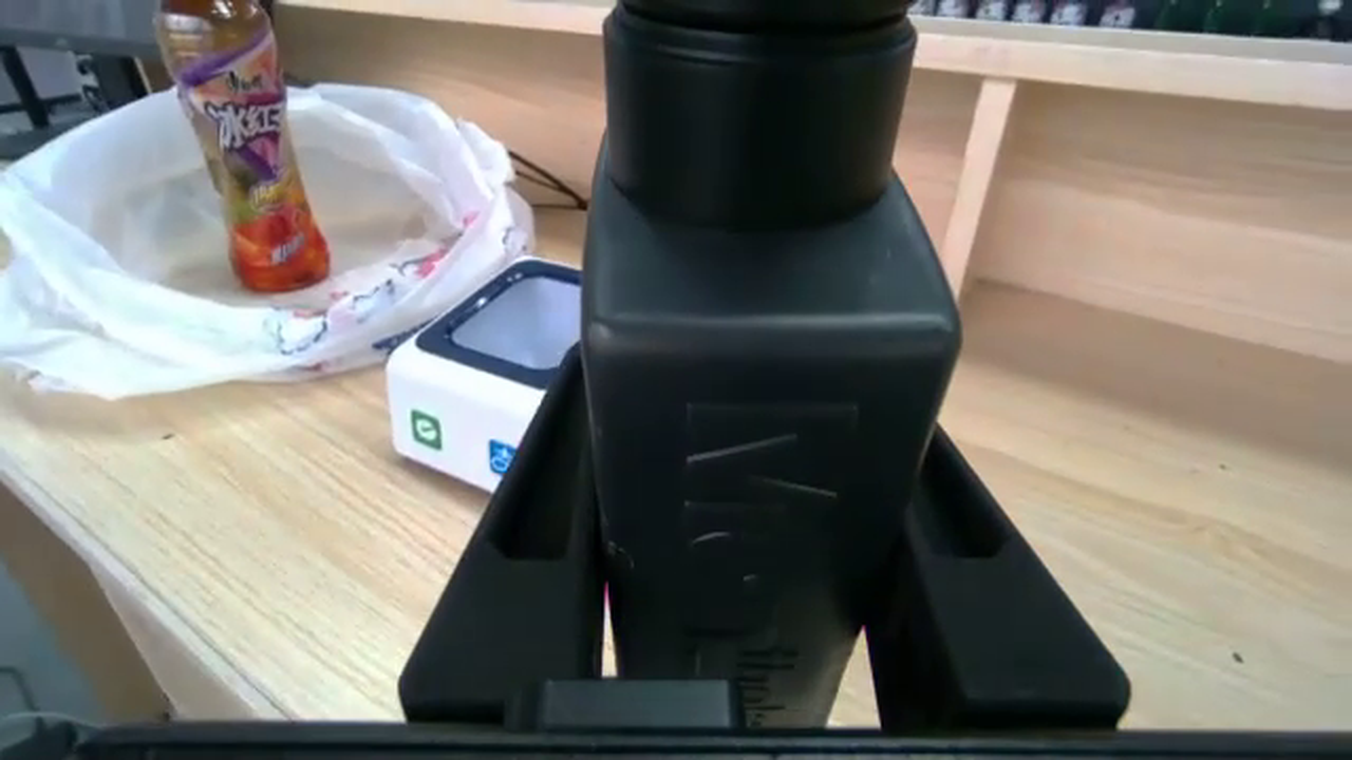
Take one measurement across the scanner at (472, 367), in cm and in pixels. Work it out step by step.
True size ≈ 12.2 cm
Edges: (421, 463), (530, 261)
Size in pixels = √((530 - 421)² + (463 - 261)²) = 230 px
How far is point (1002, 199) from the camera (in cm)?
50.7
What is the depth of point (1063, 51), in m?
0.365
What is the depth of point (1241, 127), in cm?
41.0
